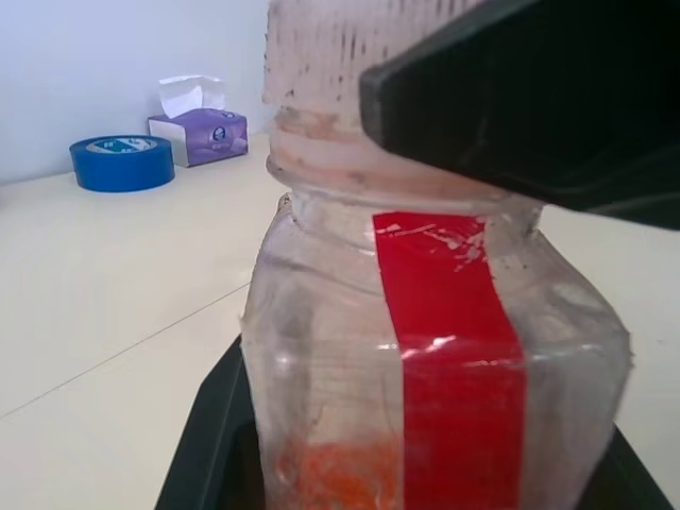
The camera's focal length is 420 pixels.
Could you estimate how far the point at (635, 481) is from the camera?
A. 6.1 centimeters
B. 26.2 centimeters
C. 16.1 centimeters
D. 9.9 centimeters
A.
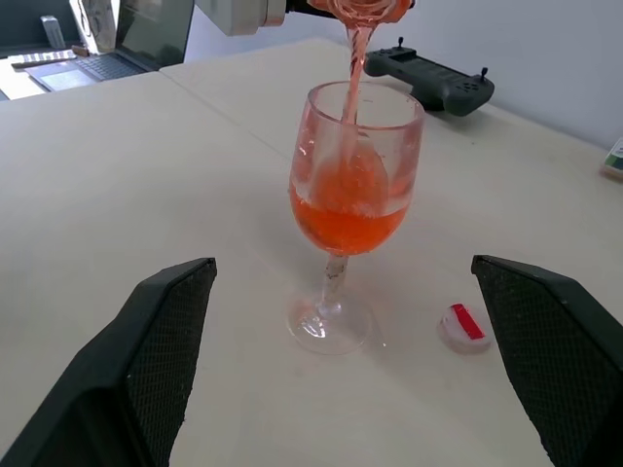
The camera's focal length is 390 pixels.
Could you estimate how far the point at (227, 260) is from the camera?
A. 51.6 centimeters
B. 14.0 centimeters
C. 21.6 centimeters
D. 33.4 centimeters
D.
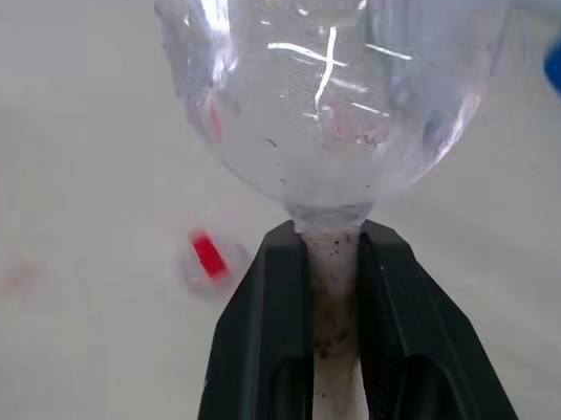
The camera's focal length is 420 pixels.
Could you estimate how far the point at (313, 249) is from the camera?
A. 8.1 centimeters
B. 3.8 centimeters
A.
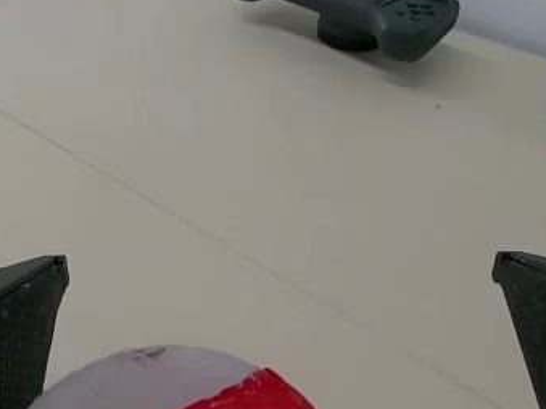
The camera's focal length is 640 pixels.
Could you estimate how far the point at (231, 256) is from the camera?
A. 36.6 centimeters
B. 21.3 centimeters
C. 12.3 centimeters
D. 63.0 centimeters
A.
